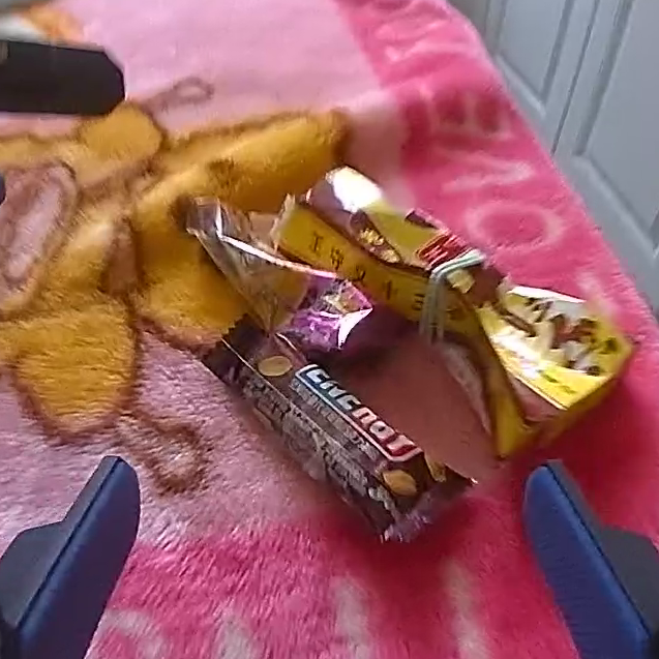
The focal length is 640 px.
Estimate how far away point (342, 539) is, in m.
0.16
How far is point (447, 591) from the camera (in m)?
0.15
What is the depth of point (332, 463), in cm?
16.2
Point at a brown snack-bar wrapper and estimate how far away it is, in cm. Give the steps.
Position in the image: (347, 448)
Edges: (301, 467), (356, 396)
Apparent size = √((356 - 301)² + (467 - 396)²) = 90 px
Real size ≈ 2.5 cm
Depth = focal length · real size / apparent size = 640 · 2.5 / 90 = 17.8 cm
